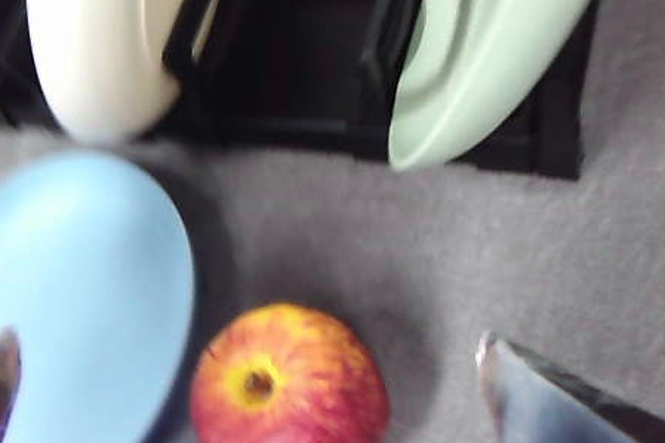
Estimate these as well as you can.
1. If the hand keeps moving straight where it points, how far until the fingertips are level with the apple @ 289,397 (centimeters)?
Approx. 7.9 cm
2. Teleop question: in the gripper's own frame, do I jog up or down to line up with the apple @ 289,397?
Down
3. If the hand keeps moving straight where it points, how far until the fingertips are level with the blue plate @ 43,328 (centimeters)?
Approx. 21.2 cm
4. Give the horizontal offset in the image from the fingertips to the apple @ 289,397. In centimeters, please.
Right 1.2 cm
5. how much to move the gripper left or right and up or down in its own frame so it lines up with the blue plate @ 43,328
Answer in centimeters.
Left 11.7 cm and down 11.9 cm
